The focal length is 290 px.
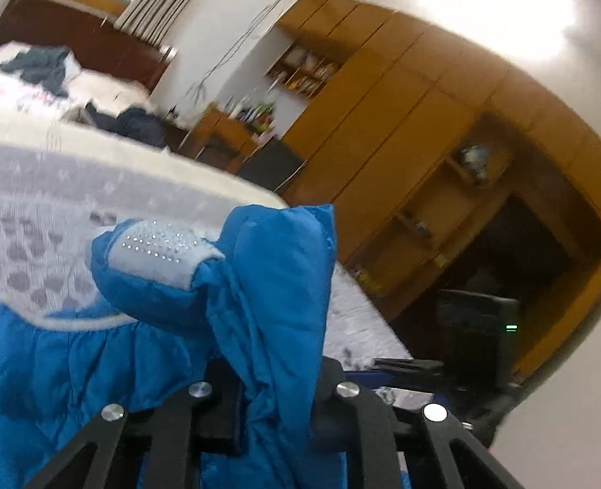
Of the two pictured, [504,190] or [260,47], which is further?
[260,47]

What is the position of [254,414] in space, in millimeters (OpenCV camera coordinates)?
(-14, 53, 77)

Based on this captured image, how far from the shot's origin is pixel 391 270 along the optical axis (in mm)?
2074

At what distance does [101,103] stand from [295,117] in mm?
2105

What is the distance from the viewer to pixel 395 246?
2040mm

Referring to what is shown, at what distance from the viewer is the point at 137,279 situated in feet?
0.31

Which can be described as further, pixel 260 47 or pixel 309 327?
pixel 260 47

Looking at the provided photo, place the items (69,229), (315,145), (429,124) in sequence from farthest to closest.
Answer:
1. (315,145)
2. (429,124)
3. (69,229)

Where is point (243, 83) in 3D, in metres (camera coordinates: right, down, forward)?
(-0.625, -1.926, 2.996)

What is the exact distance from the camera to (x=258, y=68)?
296.7 cm

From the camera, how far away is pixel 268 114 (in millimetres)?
3219

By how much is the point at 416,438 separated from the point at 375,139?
6.753ft

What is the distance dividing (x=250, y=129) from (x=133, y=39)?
154.1 centimetres

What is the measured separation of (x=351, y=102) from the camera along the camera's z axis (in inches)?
78.91

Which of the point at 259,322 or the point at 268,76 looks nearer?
the point at 259,322

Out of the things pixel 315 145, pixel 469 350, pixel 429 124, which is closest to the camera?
pixel 469 350

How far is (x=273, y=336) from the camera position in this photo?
0.08m

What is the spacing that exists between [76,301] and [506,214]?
9.309 feet

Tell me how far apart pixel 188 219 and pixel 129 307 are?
41.7cm

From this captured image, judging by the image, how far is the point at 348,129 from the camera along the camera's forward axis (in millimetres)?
2001

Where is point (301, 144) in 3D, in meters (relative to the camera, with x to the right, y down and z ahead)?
(0.018, -0.798, 2.204)

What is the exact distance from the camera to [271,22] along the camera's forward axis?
8.519 ft

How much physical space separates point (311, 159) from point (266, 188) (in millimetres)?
411
